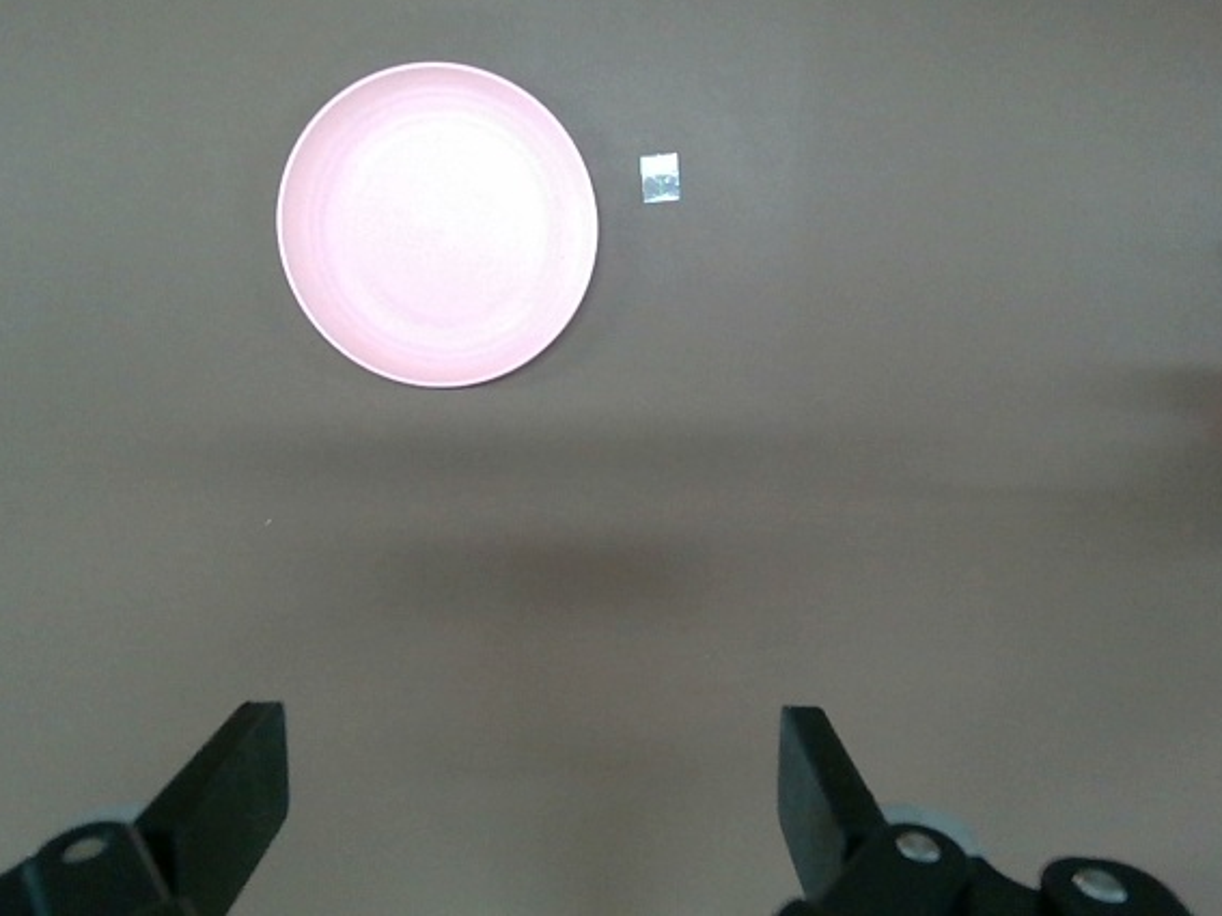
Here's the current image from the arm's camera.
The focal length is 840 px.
<question>will need to grip the pink plate @ [436, 214], how wide is it
Use m. Reply in plain English.</question>
<answer>Roughly 0.198 meters.</answer>
<question>Camera distance of the small label @ [660, 182]? Use m. Reply in plain English.</question>
<answer>0.543 meters.</answer>
<question>What's the range from the camera to the pink plate @ [436, 214]? Use m. Reply in plain English.</question>
<answer>Depth: 0.537 meters.</answer>
